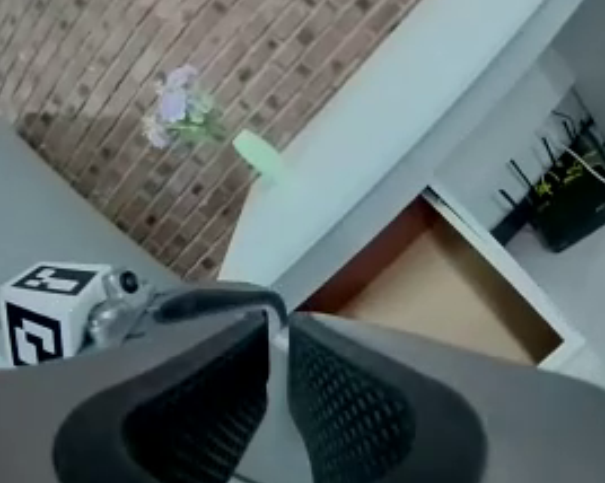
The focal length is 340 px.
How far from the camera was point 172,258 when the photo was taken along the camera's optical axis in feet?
3.83

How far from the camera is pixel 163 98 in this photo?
24.51 inches

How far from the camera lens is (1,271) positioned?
0.61 meters

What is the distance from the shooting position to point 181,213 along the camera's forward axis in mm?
1088

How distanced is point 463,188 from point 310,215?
0.64 m

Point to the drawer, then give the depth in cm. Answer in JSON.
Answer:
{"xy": [452, 292], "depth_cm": 53.4}

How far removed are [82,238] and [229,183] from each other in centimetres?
47.1

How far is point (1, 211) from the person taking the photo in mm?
693

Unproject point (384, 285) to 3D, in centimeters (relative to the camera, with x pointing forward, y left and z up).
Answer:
(61.4, -14.4, -8.0)

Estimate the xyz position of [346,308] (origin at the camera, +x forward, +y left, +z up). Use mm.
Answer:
(657, -82, -125)

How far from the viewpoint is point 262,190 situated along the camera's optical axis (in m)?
0.83

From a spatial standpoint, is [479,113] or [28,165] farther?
[28,165]

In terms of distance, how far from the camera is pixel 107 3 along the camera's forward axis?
75.3cm

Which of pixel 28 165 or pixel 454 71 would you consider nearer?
pixel 454 71

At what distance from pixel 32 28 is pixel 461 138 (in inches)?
49.95

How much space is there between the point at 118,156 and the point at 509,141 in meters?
1.19

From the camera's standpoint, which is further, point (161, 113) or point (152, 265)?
point (152, 265)

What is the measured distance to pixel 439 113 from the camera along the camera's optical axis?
340mm
